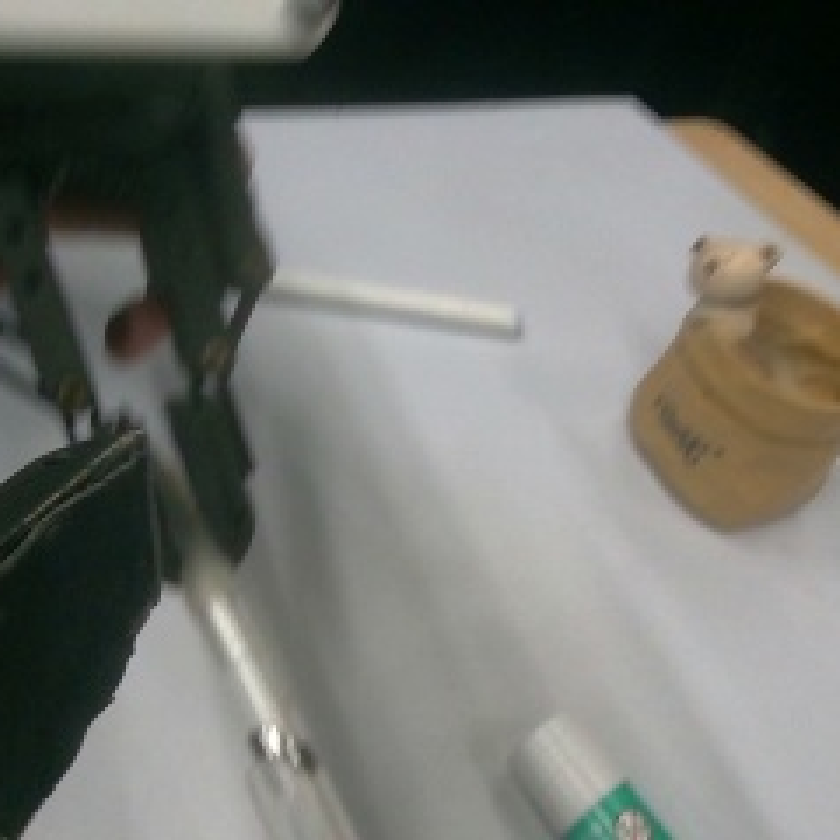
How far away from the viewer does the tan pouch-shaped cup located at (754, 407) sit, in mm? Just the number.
271
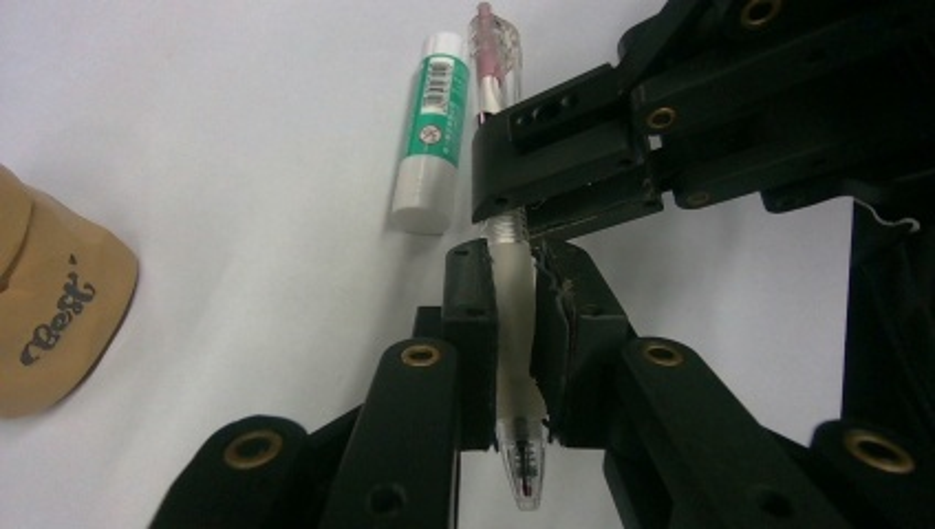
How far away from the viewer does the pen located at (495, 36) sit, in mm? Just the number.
140
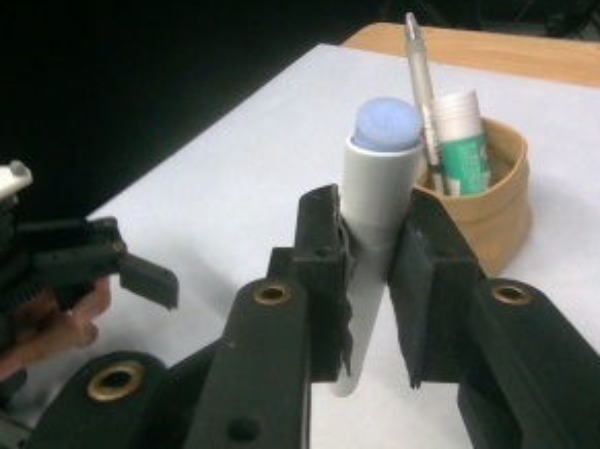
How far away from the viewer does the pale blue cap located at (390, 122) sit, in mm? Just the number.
80
